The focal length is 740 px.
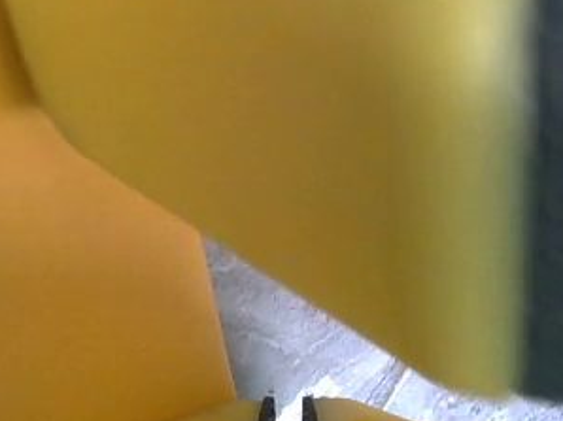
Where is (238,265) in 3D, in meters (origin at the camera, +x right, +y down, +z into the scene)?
(-0.005, 0.007, 0.093)

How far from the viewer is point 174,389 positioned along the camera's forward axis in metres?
0.082

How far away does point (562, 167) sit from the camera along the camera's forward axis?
0.033 metres

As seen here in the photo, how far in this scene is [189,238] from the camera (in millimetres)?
79

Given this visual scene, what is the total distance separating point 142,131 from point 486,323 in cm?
2.5

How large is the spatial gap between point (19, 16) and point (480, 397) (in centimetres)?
4.0

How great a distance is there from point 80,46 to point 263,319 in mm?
56

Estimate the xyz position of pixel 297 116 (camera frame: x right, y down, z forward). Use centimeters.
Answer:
(0.1, -0.5, 3.8)

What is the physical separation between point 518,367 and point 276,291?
0.060 metres

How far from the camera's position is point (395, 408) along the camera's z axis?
0.402 feet

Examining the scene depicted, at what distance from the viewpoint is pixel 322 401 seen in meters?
0.087

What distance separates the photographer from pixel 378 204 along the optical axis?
0.121 ft

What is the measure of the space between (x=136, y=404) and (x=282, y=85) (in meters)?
0.051

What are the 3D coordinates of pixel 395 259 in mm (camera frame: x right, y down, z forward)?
(6, 2, 38)

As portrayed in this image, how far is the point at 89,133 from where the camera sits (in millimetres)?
53

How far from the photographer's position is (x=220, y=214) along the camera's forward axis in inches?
1.87

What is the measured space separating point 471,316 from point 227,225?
1.7 cm

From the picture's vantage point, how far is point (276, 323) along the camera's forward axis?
9.9 centimetres
